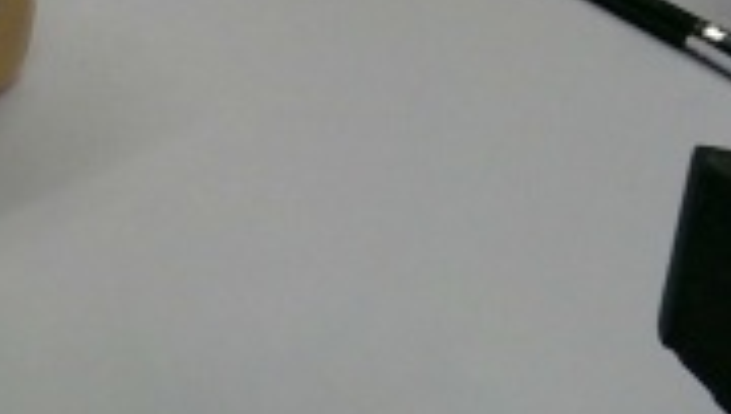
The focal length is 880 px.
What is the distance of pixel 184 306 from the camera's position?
0.647ft

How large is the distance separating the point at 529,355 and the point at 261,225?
70mm

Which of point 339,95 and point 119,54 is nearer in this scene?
point 119,54

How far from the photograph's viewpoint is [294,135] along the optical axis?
0.254m

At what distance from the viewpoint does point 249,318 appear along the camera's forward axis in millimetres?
201

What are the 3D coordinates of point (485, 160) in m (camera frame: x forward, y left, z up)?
(0.275, -0.034, 0.014)

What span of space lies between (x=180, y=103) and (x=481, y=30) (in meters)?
0.132

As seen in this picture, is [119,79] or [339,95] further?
[339,95]

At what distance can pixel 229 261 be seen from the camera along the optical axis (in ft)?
0.695

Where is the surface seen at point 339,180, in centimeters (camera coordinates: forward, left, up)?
(24.7, 0.8, 0.7)

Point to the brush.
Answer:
(708, 42)

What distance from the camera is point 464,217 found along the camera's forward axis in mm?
253

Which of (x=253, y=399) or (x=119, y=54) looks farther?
(x=119, y=54)

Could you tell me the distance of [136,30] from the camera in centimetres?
26.6

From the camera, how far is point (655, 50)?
14.21 inches

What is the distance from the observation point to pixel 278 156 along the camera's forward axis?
0.806 ft

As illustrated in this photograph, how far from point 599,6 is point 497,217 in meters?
0.155

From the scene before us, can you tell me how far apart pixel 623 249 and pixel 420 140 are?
0.062 m
